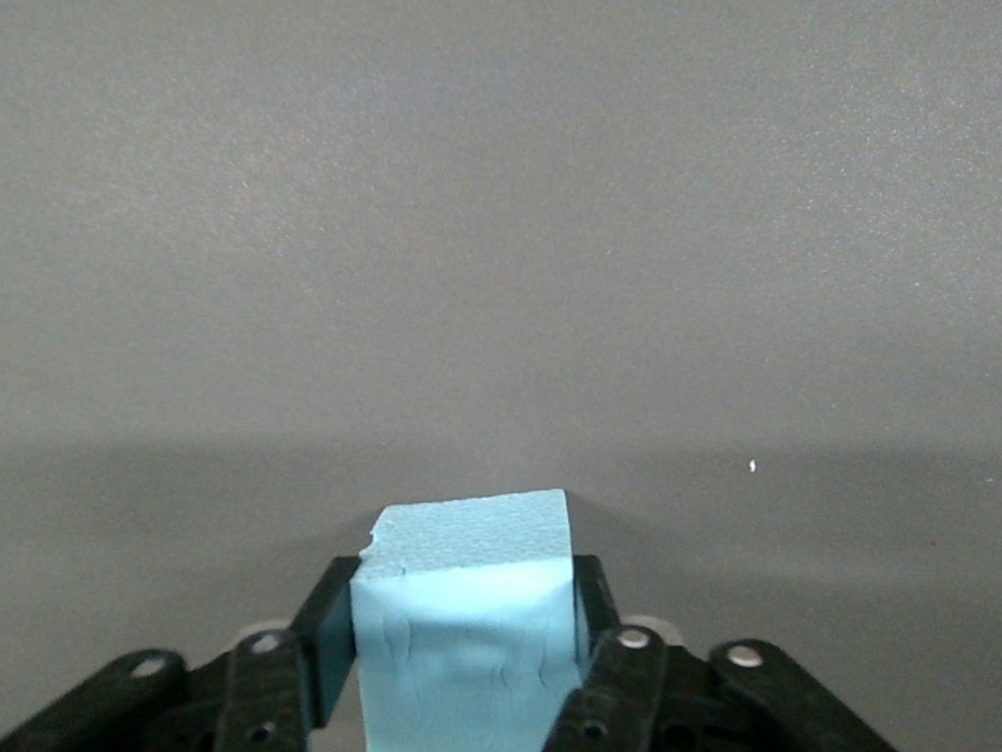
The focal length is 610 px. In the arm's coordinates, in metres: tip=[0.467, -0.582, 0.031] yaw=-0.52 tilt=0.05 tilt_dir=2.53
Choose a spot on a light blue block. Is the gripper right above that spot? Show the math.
Light blue block: at (467, 629)
Spot straight below the gripper: (467, 612)
Gap right in the image ≈ 0.001 m
Gap up in the image ≈ 0.005 m (measured parallel to the ground, though from here the point appears below the landing spot)
Image right, in the arm's axes = (cos(yaw), sin(yaw)) = (cos(-0.52), sin(-0.52)) = (0.868, -0.497)
Image up, in the arm's axes = (-sin(yaw), cos(yaw)) = (0.497, 0.868)
Move = gap right × image right + gap up × image up = 0.001 × (0.868, -0.497) + 0.005 × (0.497, 0.868) = (0.003, 0.004) m
New position = tip + move = (0.467, -0.582) + (0.003, 0.004) = (0.470, -0.578) m
Distance to move = √(0.003² + 0.004²) = 0.005 m
Lined up (within 0.02 m)? 0.005 < 0.02, so yes
